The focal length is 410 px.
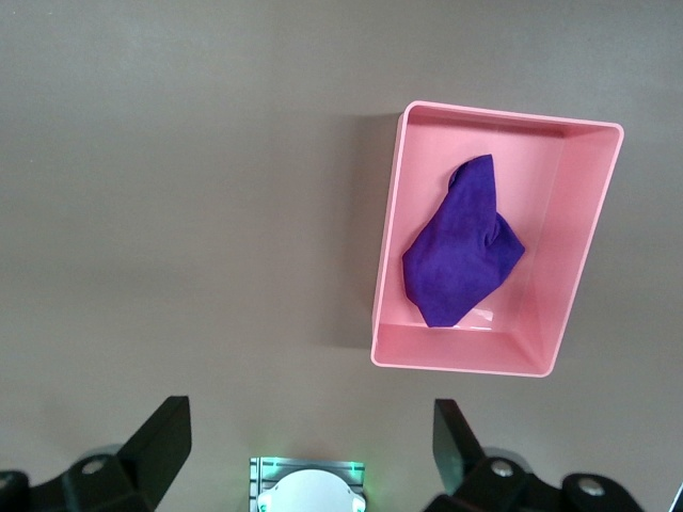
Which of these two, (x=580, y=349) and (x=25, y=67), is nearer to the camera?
(x=25, y=67)

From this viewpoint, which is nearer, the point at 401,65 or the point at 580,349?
the point at 401,65

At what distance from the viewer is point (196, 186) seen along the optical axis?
0.55 metres

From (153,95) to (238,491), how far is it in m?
0.65

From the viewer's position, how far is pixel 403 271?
0.58 metres

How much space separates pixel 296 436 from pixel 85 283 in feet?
1.32

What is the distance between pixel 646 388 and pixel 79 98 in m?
0.94

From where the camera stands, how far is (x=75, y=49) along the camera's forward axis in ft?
1.61

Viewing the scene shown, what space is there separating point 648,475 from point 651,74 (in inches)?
26.57

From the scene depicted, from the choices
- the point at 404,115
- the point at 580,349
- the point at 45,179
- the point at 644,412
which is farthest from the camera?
the point at 644,412

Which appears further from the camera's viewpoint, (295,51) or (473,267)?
(473,267)

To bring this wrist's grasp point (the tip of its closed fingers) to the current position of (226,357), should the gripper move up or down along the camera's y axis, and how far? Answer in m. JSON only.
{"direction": "down", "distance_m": 0.095}

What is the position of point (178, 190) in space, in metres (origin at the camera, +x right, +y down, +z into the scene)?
(-0.220, -0.089, 0.547)

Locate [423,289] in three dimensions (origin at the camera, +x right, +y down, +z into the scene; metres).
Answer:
(0.110, 0.044, 0.574)

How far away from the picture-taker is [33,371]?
2.081 feet

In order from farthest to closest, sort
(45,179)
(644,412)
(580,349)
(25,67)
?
(644,412) → (580,349) → (45,179) → (25,67)

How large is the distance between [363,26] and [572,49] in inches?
10.24

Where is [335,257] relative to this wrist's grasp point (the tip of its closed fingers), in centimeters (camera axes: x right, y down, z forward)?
(-0.1, -6.0, 42.2)

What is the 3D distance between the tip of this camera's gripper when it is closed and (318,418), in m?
0.55

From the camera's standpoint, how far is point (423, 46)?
1.640 ft

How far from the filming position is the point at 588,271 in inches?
23.71

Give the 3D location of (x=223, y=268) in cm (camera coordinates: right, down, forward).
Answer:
(-17.1, 1.5, 58.5)

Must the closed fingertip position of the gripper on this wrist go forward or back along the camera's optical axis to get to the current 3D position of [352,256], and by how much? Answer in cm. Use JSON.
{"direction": "forward", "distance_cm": 42.3}

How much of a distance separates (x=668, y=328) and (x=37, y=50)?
0.95 m

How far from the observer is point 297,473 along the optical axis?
703 millimetres

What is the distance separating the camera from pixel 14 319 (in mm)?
604

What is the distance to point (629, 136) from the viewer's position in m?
0.54
